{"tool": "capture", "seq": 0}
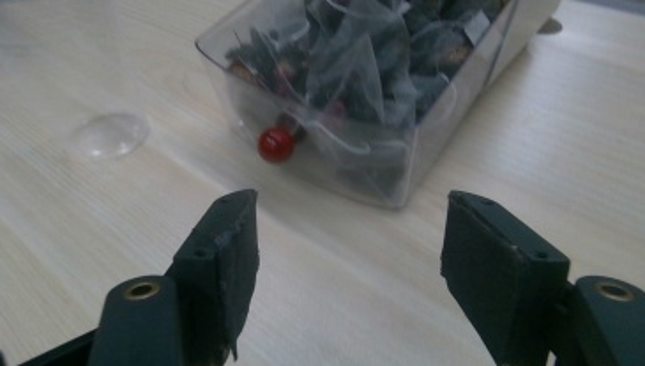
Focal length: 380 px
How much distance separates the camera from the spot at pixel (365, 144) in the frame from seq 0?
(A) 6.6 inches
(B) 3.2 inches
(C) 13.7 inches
(A)
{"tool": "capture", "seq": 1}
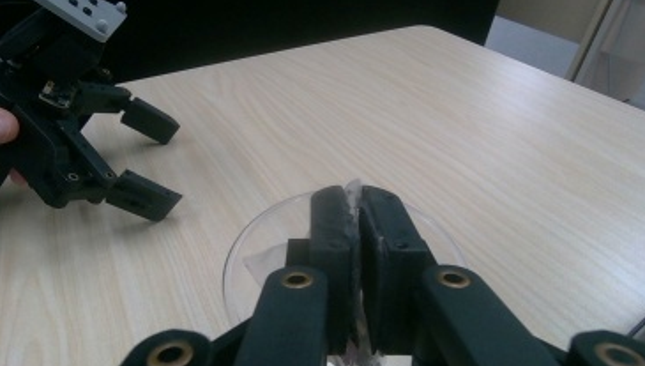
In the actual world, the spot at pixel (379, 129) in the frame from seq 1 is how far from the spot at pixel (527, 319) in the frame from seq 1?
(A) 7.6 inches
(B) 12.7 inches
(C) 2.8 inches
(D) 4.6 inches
(A)
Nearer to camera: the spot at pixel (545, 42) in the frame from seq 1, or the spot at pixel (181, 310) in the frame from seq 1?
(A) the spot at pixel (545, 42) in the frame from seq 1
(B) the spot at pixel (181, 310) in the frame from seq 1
(B)
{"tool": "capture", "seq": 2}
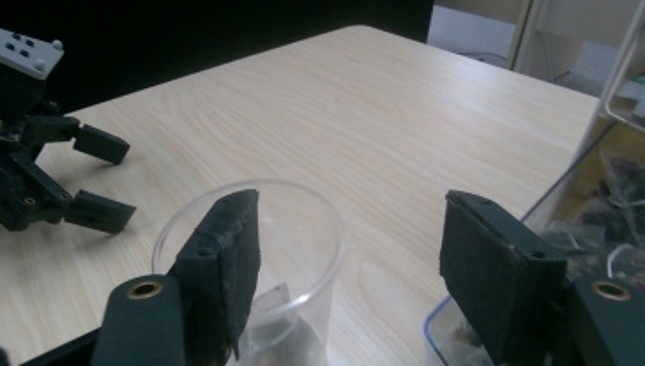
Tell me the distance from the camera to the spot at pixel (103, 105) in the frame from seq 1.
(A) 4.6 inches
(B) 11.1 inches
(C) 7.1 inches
(B)
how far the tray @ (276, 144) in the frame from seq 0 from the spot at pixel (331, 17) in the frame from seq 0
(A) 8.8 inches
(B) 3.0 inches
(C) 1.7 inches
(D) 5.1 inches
(B)
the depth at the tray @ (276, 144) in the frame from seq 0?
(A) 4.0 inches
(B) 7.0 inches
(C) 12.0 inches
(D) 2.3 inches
(B)
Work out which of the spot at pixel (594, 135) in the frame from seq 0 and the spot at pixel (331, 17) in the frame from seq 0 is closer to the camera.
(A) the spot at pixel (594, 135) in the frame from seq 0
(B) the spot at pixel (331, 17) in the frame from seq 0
(B)
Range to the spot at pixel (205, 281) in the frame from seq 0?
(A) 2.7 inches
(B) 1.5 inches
(A)
